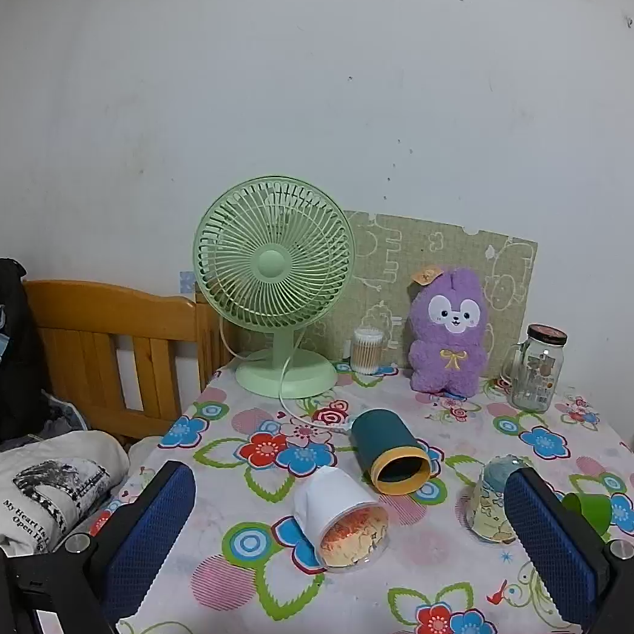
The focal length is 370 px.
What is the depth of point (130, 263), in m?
0.673
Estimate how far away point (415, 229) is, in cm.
63.9
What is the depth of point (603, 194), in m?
0.575
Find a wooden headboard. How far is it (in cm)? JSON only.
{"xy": [78, 318], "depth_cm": 68.9}
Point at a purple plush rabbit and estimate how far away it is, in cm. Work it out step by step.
Position in the image: (449, 318)
Opposite edges: (448, 272), (448, 391)
Apparent size = 391 − 272 = 119 px
Actual size ≈ 20.9 cm
Depth = focal length × actual size / apparent size = 370 × 20.9 / 119 = 65.0 cm
